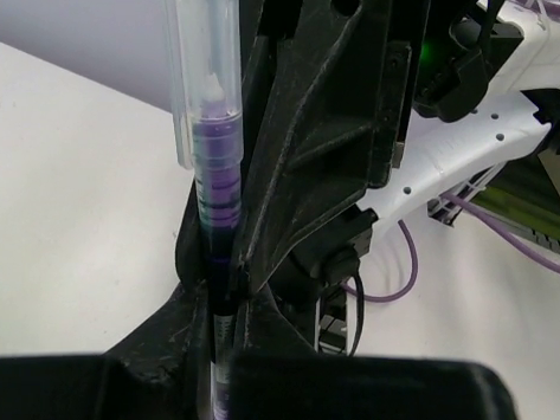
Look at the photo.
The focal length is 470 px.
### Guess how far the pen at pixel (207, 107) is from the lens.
roughly 9.6 cm

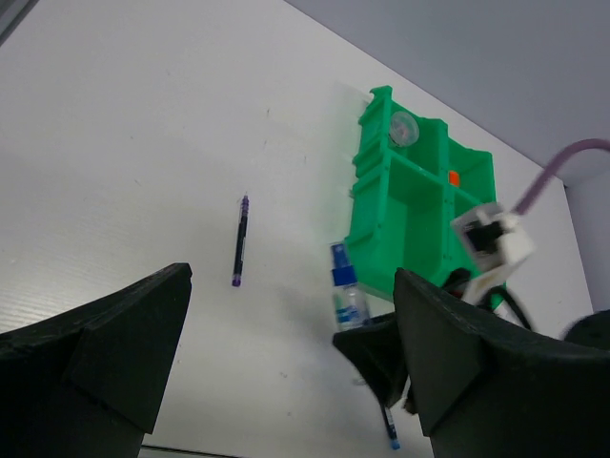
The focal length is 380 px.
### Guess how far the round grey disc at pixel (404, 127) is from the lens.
roughly 60.3 cm

